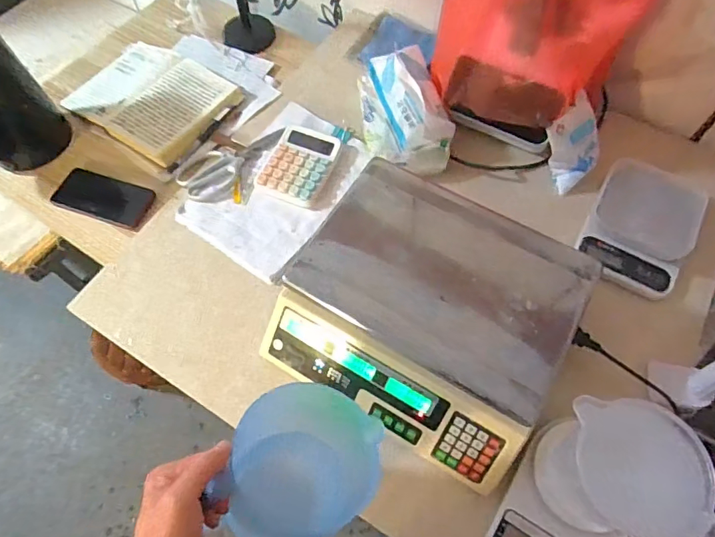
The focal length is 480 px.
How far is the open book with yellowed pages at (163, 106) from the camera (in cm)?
87.1
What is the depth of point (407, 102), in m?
0.737
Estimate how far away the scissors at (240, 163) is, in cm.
80.8
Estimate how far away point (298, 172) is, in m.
0.776
